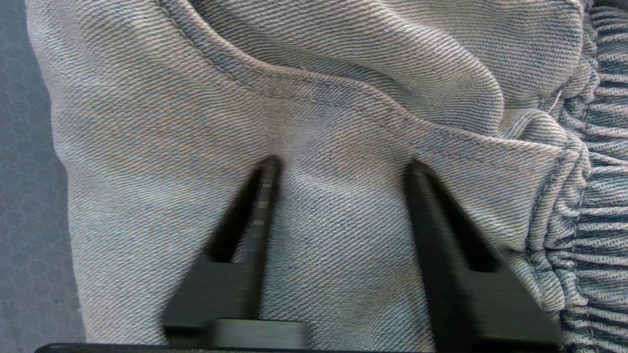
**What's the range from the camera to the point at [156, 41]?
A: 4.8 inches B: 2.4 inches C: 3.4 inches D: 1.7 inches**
C

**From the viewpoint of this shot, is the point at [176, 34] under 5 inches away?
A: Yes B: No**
A

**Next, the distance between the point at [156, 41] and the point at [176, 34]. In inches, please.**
0.2 inches

